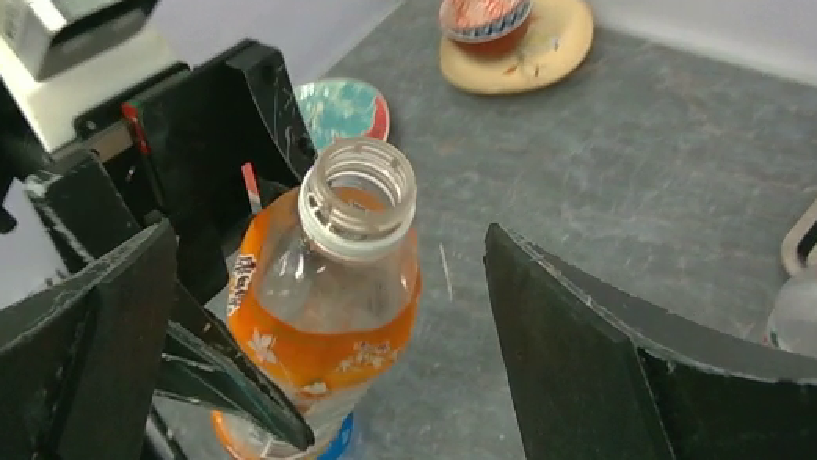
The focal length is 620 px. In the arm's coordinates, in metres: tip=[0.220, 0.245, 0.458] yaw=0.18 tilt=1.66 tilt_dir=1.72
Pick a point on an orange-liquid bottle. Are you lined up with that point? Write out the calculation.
Orange-liquid bottle: pixel (326, 281)
Where the gripper would land if lowered straight down: (358, 284)
Gap right in the picture: about -0.008 m
Gap up in the picture: about 0.004 m
Picture right, in the arm's axes = (cos(yaw), sin(yaw)) = (cos(0.18), sin(0.18)) = (0.984, 0.179)
Picture up, in the arm's axes = (-sin(yaw), cos(yaw)) = (-0.179, 0.984)
Move = gap right * picture right + gap up * picture up = -0.008 * (0.984, 0.179) + 0.004 * (-0.179, 0.984) = (-0.009, 0.003) m
Goal = tip + move = (0.220, 0.245) + (-0.009, 0.003) = (0.211, 0.248) m
Distance to move = sqrt((-0.009)^2 + 0.003^2) = 0.009 m
Lined up (within 0.02 m)? 0.009 < 0.02, so yes
